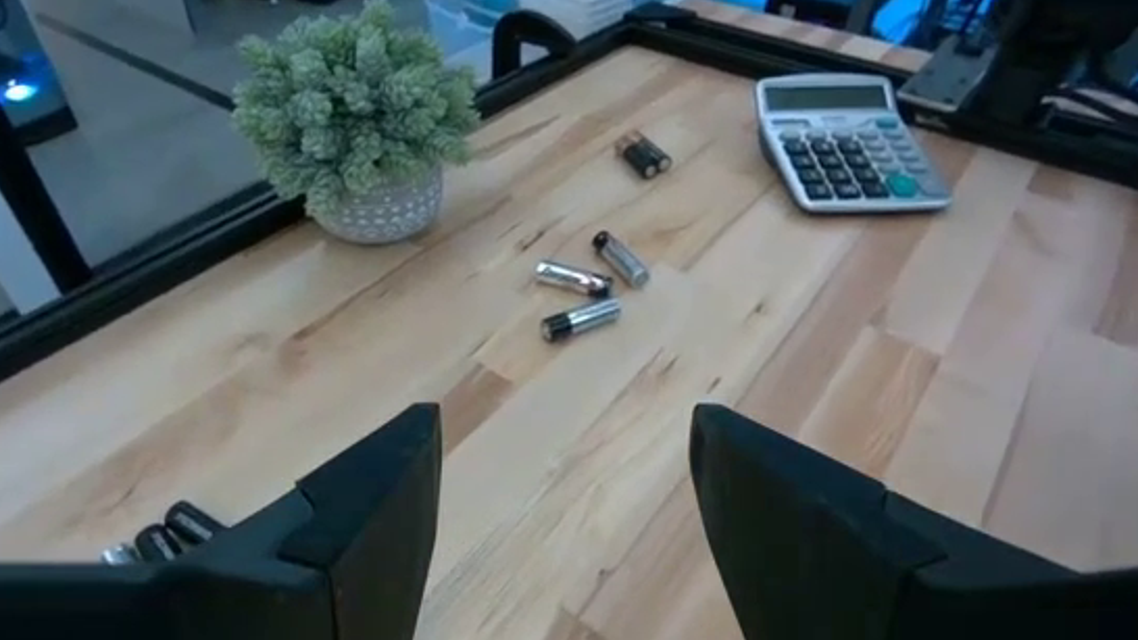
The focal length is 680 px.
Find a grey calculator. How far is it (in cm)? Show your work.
Location: (843, 151)
Endpoints: (761, 142), (916, 142)
Apparent size = 916 − 761 = 155 px
Real size ≈ 12.5 cm
Depth = focal length × real size ÷ apparent size = 680 × 12.5 ÷ 155 = 54.8 cm
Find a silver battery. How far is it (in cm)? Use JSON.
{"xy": [630, 267], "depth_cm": 44.5}
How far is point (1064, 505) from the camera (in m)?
0.33
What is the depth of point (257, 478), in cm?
33.8
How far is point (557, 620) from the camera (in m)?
0.29
